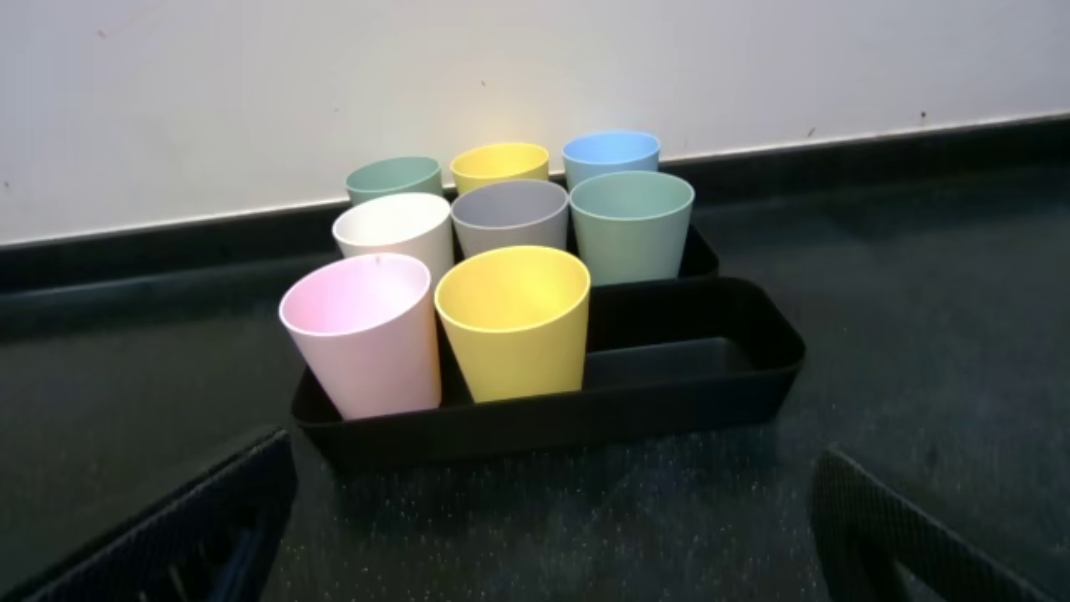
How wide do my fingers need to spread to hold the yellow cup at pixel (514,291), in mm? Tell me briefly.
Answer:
I'd estimate 67 mm.
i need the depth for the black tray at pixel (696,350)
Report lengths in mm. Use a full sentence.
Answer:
The camera is 344 mm from the black tray at pixel (696,350).
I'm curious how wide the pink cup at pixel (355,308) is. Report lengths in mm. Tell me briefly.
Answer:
Around 65 mm, I'd say.
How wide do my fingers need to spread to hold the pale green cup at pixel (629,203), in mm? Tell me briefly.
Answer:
69 mm or so.
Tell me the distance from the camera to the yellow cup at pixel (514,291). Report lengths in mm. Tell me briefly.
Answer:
It's about 300 mm away.
